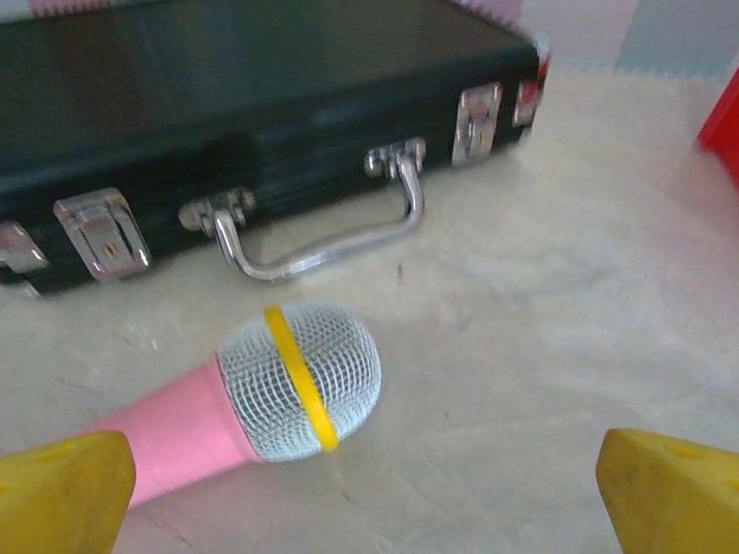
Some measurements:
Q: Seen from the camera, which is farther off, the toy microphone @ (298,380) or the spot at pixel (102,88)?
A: The spot at pixel (102,88), by depth.
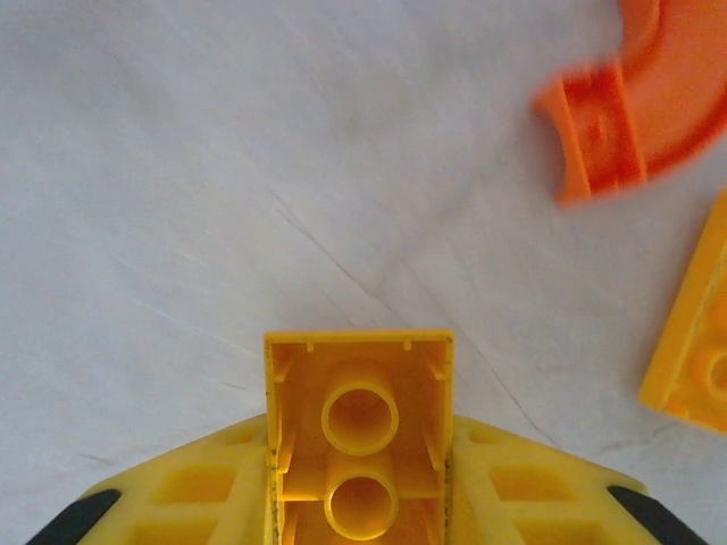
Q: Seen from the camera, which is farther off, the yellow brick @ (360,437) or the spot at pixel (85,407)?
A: The spot at pixel (85,407), by depth.
